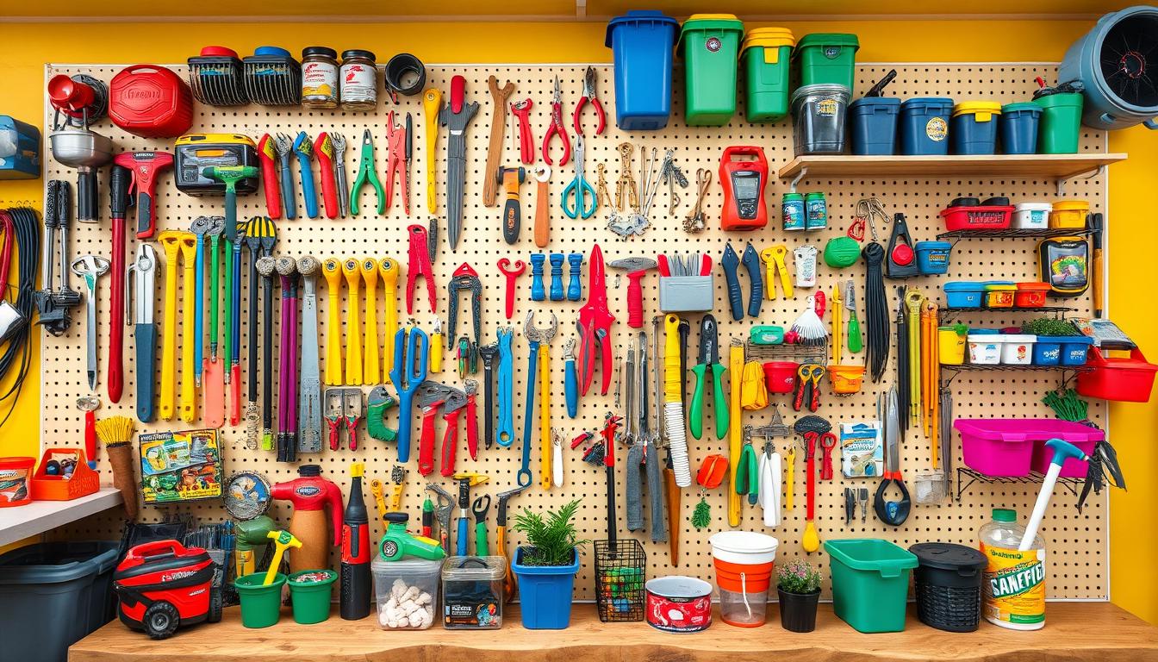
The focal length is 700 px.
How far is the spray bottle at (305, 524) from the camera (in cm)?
217.2
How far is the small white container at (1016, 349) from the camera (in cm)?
215.8
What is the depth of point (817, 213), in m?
2.238
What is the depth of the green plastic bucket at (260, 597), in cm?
202.1
